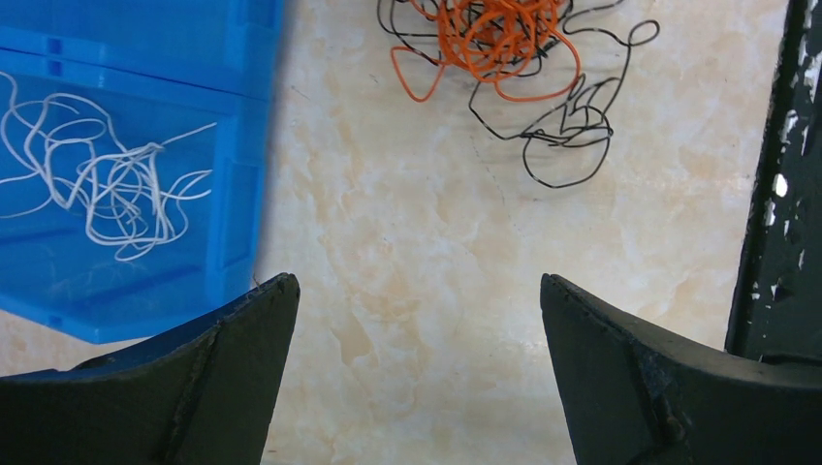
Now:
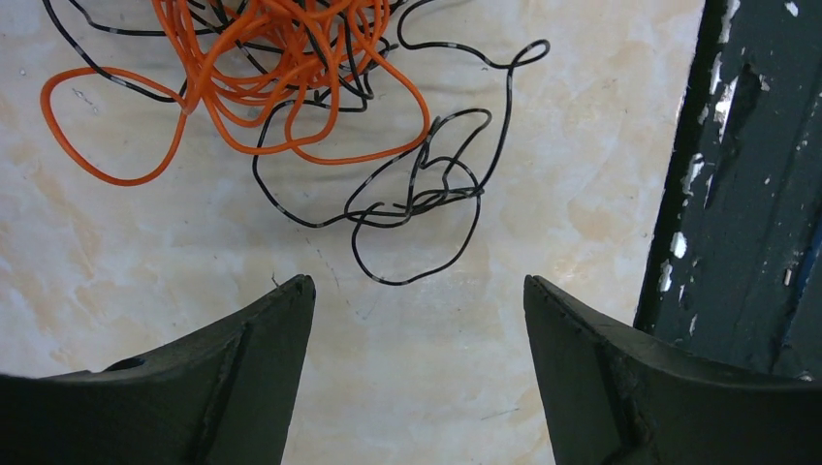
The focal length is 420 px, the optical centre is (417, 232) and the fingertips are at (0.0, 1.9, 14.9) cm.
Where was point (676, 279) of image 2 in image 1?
[780, 215]
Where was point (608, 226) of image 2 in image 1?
[713, 168]
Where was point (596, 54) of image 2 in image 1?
[700, 42]
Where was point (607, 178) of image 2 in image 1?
[711, 131]
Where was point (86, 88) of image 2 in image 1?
[377, 74]
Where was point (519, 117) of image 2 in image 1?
[641, 86]
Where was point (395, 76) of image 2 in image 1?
[564, 42]
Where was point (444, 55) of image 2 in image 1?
[591, 38]
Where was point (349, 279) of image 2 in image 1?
[512, 199]
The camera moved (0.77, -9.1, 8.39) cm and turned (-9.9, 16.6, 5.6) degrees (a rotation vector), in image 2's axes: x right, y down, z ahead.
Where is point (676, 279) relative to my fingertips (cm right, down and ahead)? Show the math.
Same point in image 1: (780, 215)
Lens distortion: small
Without the rotation = (780, 215) rotated by (9.9, -16.6, -5.6) degrees = (606, 125)
Disparity in y = 125 - 279 = -154 px
Pixels from centre = 125 - 232 = -107 px
Depth = (focal length * move down - pixels from centre * move ahead) / disparity = (420 * (-9.1) - (-107) * 8.39) / (-154) = (-3822 - (-897.73)) / (-154) = -2924.27 / (-154) = 19.0 cm
Right of the camera = (x - centre x) * depth / focal length = (676 - 417) * 19.0 / 420 = 11.7 cm
Down from the camera = (y - centre y) * depth / focal length = (279 - 232) * 19.0 / 420 = 2.1 cm
From the fingertips = (right, down, depth) - fingertips = (11.7, 2.1, 19.0) - (0.0, 1.9, 14.9) = (11.7, 0.2, 4.1) cm
Between the fingers? no
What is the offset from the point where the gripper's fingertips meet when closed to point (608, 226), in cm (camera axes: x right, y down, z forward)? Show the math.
Same point in image 1: (713, 168)
Lens distortion: small
Without the rotation = (713, 168) rotated by (9.9, -16.6, -5.6) degrees = (557, 85)
Disparity in y = 85 - 226 = -141 px
Pixels from centre = 85 - 232 = -147 px
Depth = (focal length * move down - pixels from centre * move ahead) / disparity = (420 * (-9.1) - (-147) * 8.39) / (-141) = (-3822 - (-1233.33)) / (-141) = -2588.67 / (-141) = 18.4 cm
Right of the camera = (x - centre x) * depth / focal length = (608 - 417) * 18.4 / 420 = 8.4 cm
Down from the camera = (y - centre y) * depth / focal length = (226 - 232) * 18.4 / 420 = -0.3 cm
From the fingertips = (right, down, depth) - fingertips = (8.4, -0.3, 18.4) - (0.0, 1.9, 14.9) = (8.4, -2.2, 3.5) cm
Between the fingers? no
